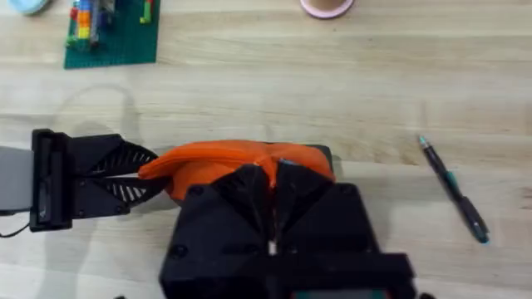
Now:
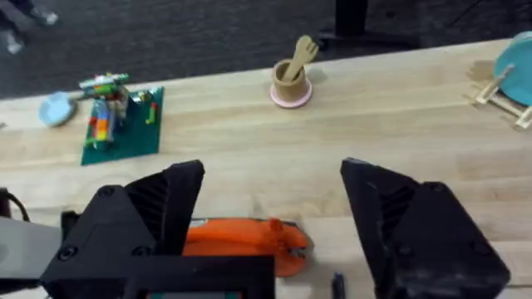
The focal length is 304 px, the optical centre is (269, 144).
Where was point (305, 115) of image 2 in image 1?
[341, 31]
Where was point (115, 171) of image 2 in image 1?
[106, 81]
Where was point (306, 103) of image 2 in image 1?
[344, 14]
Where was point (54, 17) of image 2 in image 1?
out of view
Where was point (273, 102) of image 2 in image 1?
[301, 9]
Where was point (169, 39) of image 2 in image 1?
out of view
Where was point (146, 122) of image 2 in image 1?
[141, 21]
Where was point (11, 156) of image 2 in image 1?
out of view
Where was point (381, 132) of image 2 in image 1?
[437, 62]
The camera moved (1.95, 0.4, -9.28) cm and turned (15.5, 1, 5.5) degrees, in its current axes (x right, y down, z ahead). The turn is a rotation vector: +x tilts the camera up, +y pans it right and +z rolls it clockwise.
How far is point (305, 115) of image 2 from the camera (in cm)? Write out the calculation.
In image 1: (341, 31)
Lens distortion: small
Corrected for the turn = (341, 31) rotated by (-15.5, -1, -5.5) degrees = (325, 113)
Disparity in x = 325 - 305 = 20 px
Pixels from centre = 325 - 269 = 56 px
Depth = (focal length * move right - pixels from centre * move ahead) / disparity = (304 * 1.95 - 56 * (-9.28)) / 20 = (592.8 - (-519.68)) / 20 = 1112.48 / 20 = 55.6 cm
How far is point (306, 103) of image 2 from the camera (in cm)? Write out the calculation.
In image 1: (344, 14)
Lens distortion: small
Corrected for the turn = (344, 14) rotated by (-15.5, -1, -5.5) degrees = (325, 98)
Disparity in x = 325 - 306 = 19 px
Pixels from centre = 325 - 269 = 56 px
Depth = (focal length * move right - pixels from centre * move ahead) / disparity = (304 * 1.95 - 56 * (-9.28)) / 19 = (592.8 - (-519.68)) / 19 = 1112.48 / 19 = 58.6 cm
